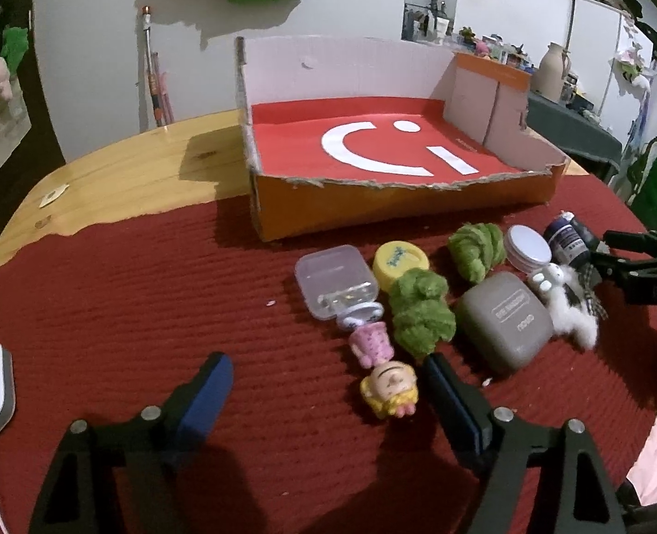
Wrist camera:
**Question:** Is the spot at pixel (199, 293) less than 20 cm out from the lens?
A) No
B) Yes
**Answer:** B) Yes

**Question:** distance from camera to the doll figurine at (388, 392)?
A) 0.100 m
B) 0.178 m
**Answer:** A) 0.100 m

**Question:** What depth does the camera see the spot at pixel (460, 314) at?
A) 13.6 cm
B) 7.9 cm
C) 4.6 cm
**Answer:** A) 13.6 cm

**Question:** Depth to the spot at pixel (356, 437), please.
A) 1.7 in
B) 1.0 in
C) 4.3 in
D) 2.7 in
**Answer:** C) 4.3 in

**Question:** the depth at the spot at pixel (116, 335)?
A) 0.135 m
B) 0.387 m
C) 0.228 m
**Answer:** A) 0.135 m

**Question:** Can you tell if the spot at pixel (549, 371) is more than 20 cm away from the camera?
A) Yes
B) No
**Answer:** B) No

